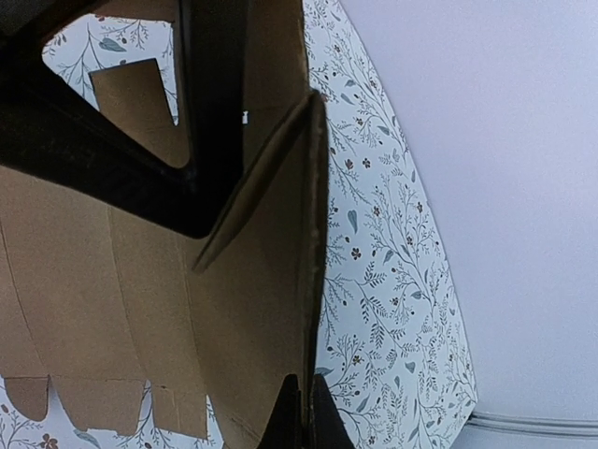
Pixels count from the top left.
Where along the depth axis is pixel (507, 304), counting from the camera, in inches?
19.6

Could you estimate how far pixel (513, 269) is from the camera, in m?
0.477

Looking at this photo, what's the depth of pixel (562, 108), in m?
0.339

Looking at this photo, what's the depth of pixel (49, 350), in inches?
6.9

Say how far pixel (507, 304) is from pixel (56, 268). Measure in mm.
657

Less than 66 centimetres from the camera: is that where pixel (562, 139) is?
yes

